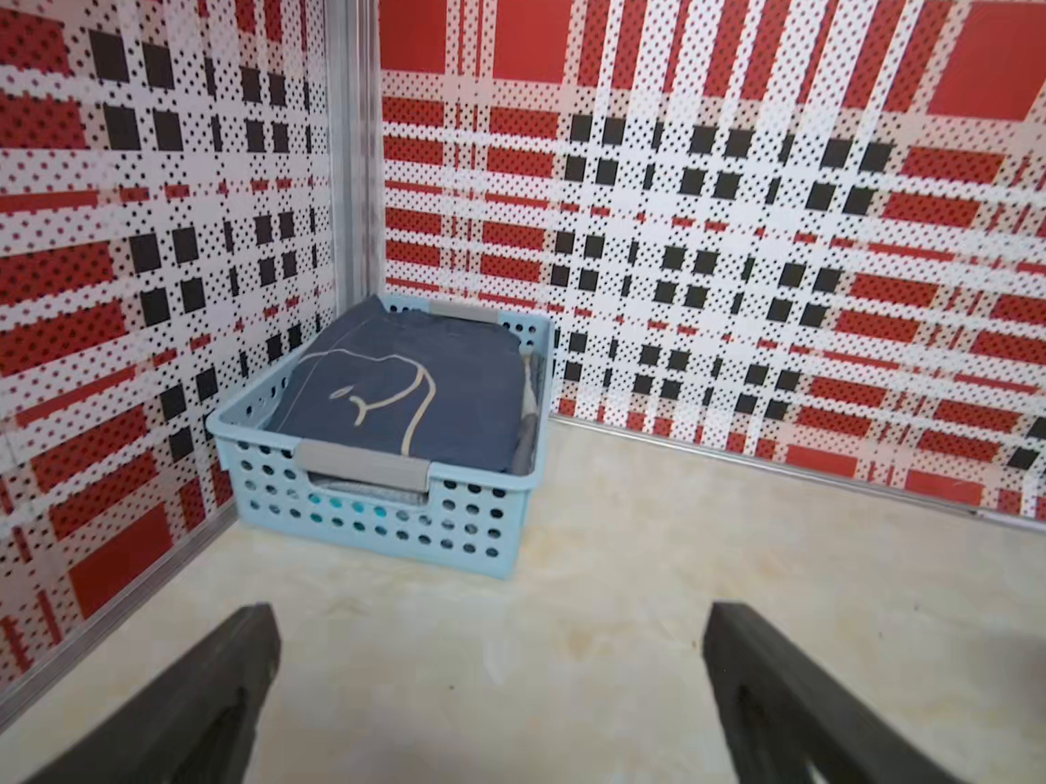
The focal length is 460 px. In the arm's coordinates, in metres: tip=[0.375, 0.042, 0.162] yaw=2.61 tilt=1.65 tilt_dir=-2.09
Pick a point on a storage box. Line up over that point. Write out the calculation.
Storage box: pixel (456, 518)
Where the gripper would land: below the image
Error right in the image ≈ -0.011 m
Error up in the image ≈ 0.164 m
Image right, in the arm's axes = (cos(yaw), sin(yaw)) = (cos(2.61), sin(2.61)) = (-0.862, 0.507)
Image up, in the arm's axes = (-sin(yaw), cos(yaw)) = (-0.507, -0.862)
Move = error right × image right + error up × image up = -0.011 × (-0.862, 0.507) + 0.164 × (-0.507, -0.862) = (-0.074, -0.147) m
New position = tip + move = (0.375, 0.042) + (-0.074, -0.147) = (0.301, -0.105) m
Length of the move = √((-0.074)² + (-0.147)²) = 0.165 m
Lined up before the move (within 0.02 m)? 0.165 ≥ 0.02, so no
